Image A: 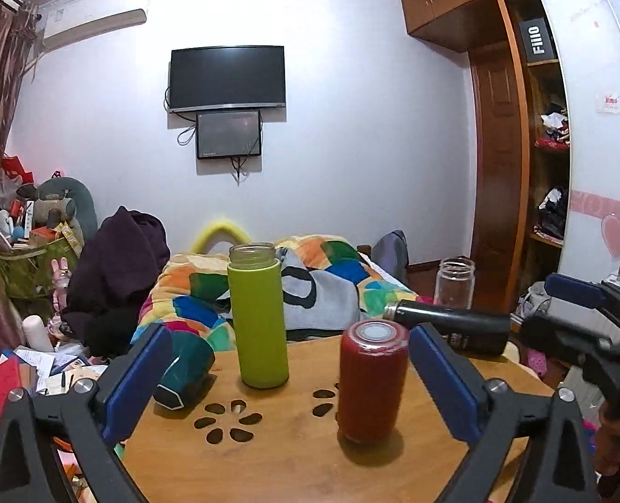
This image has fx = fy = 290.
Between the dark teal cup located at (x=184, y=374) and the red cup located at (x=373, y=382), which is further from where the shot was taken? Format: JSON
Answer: {"answer": "dark teal cup"}
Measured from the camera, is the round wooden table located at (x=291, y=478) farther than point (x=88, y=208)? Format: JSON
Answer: {"answer": false}
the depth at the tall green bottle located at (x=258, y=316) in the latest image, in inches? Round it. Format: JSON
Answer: {"answer_in": 12}
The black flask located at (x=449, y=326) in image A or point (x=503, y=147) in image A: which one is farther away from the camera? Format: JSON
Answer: {"answer": "point (x=503, y=147) in image A"}
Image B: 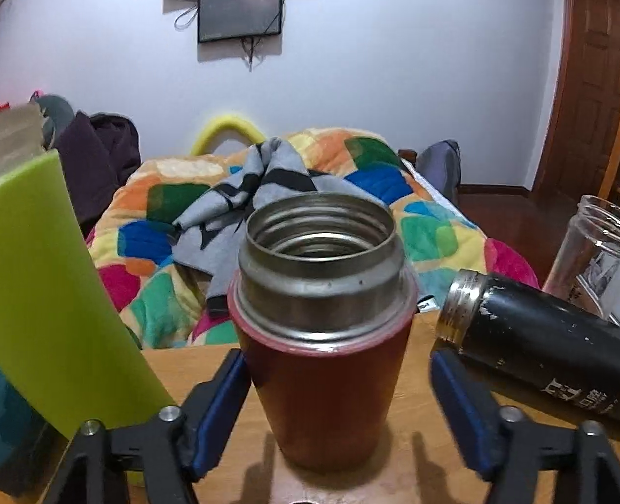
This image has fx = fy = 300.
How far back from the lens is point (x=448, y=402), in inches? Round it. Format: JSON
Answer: {"answer_in": 3}
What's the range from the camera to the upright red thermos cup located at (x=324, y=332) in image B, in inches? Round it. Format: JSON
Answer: {"answer_in": 3}
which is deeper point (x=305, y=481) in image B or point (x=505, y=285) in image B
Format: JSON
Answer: {"answer": "point (x=505, y=285) in image B"}
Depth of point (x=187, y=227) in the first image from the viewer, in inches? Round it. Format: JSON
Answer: {"answer_in": 68}
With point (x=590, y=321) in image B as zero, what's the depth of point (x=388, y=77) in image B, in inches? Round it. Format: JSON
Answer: {"answer_in": 51}
